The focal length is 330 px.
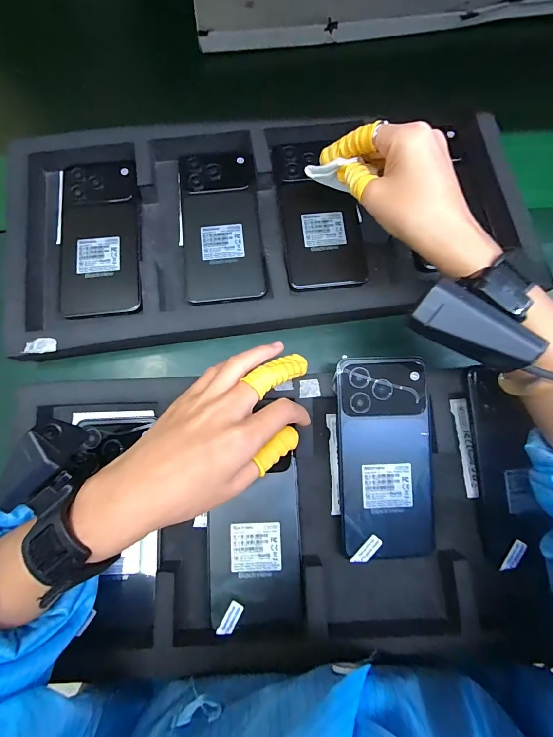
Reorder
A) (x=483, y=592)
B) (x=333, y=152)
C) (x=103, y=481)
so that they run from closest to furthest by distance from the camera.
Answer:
(x=103, y=481) < (x=333, y=152) < (x=483, y=592)

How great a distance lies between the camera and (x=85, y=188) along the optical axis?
308 millimetres

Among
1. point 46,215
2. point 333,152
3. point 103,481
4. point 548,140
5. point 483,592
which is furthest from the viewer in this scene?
point 548,140

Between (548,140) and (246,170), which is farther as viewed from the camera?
(548,140)

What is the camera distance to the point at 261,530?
0.279 metres

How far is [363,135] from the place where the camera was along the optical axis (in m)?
0.235

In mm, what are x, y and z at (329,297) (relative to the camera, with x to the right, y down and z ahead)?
(47, -65, 292)

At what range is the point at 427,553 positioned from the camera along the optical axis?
284 millimetres

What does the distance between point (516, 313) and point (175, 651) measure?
0.326 meters

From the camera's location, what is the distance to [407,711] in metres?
0.190

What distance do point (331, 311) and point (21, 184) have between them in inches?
12.38

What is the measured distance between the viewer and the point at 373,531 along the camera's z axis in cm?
28.1

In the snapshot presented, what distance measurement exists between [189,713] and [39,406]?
23.8 cm

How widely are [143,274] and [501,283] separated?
0.268 m

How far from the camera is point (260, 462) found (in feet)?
0.735

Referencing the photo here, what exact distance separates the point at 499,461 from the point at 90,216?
1.413 ft

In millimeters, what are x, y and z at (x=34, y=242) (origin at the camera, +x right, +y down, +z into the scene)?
(-230, -121, 298)

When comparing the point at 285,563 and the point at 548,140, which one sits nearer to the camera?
the point at 285,563

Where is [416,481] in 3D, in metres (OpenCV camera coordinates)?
(0.115, 0.092, 0.283)

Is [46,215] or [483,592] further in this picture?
[46,215]

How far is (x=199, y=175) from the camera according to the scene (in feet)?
1.042

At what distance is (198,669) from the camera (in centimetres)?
24.7

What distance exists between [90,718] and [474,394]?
34.1 cm
